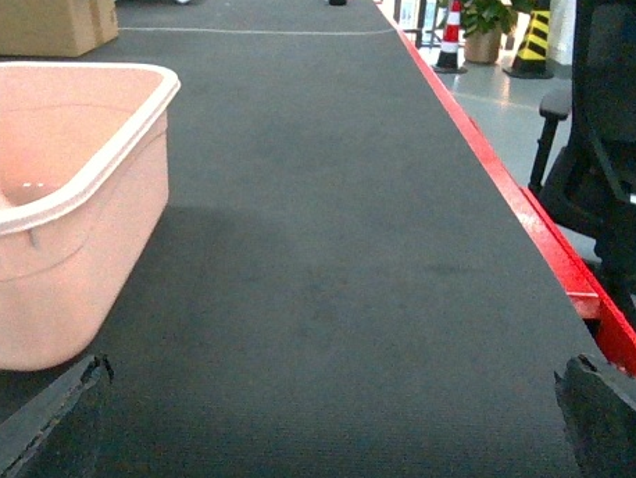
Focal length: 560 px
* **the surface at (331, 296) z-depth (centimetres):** 48
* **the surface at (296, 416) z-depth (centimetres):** 38
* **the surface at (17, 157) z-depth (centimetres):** 58
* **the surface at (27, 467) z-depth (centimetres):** 7
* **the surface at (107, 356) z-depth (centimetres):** 40
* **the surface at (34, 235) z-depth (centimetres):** 31
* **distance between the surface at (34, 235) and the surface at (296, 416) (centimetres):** 20
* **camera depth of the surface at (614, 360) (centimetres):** 48
